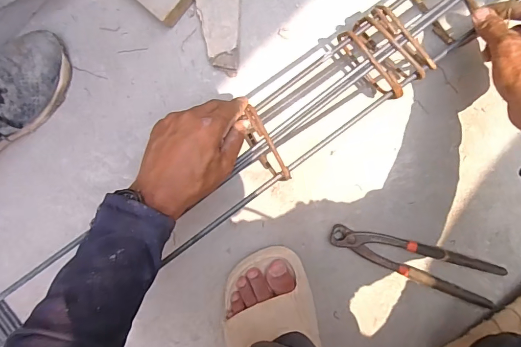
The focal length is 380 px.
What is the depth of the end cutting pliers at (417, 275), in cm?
50.3
